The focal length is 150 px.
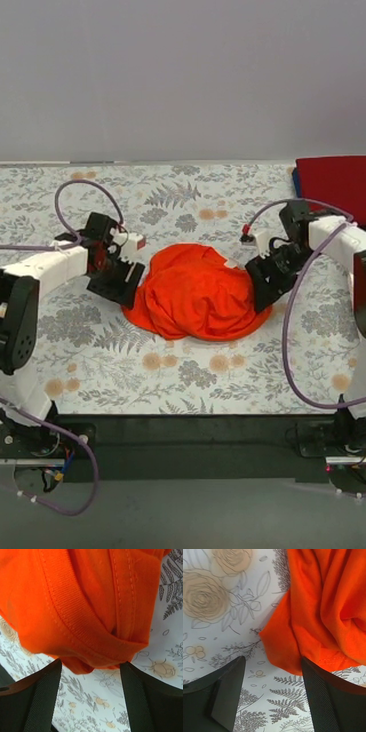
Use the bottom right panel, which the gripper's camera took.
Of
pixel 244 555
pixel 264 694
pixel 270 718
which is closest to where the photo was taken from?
pixel 244 555

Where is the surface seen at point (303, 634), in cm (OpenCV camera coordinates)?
(2.6, -0.5, 13.5)

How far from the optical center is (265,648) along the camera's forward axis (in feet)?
0.478

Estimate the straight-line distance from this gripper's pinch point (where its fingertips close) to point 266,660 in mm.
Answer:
10

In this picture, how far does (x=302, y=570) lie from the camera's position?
111mm

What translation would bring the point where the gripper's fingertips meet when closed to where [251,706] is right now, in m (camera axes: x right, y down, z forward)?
(-0.027, 0.064, 0.039)

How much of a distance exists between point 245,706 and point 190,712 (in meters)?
0.141

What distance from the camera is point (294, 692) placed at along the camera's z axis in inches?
7.49

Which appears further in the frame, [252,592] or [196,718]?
[252,592]

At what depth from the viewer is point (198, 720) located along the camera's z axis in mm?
63

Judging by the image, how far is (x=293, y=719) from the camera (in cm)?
21.8

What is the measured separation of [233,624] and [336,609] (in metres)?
0.085

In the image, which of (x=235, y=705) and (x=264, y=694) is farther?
(x=264, y=694)

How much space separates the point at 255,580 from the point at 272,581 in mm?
14

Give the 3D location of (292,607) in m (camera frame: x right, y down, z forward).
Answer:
(0.015, -0.028, 0.125)

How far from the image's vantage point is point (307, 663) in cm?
12.4

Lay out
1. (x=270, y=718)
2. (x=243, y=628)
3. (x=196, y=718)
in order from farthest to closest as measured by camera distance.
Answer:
1. (x=270, y=718)
2. (x=243, y=628)
3. (x=196, y=718)

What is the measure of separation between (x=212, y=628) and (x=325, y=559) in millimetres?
104

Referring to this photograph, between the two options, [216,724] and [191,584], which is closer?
[216,724]

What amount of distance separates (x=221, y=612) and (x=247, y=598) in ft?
0.084

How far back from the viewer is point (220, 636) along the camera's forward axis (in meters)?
0.135

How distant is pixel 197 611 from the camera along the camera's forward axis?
0.121 m

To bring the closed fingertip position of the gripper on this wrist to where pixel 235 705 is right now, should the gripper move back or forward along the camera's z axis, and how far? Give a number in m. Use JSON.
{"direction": "back", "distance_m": 0.033}

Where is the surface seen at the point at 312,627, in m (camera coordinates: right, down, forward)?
(0.032, -0.011, 0.128)

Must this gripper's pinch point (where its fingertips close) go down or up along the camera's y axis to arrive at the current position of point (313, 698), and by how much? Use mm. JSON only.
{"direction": "down", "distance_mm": 20}

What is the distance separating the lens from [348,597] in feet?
0.330

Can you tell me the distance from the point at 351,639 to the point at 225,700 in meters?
0.111
